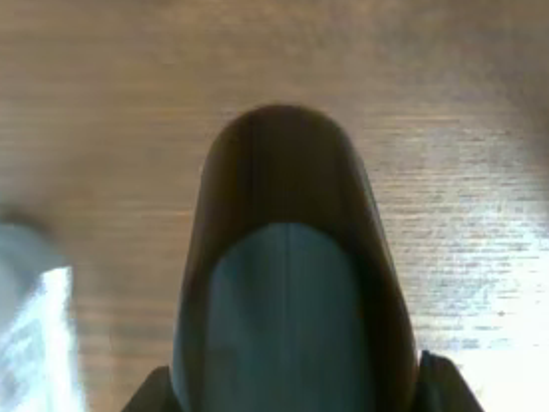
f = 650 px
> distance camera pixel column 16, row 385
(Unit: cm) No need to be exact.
Approximately 21 cm.
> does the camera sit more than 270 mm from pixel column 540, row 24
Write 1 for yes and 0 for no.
0
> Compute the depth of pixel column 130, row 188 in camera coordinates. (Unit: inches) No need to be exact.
Estimated at 9 in.
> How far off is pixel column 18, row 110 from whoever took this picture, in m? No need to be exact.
About 0.22 m from the camera.
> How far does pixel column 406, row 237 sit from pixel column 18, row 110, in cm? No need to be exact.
They're about 14 cm apart.
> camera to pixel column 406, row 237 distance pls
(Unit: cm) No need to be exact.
23 cm, roughly.
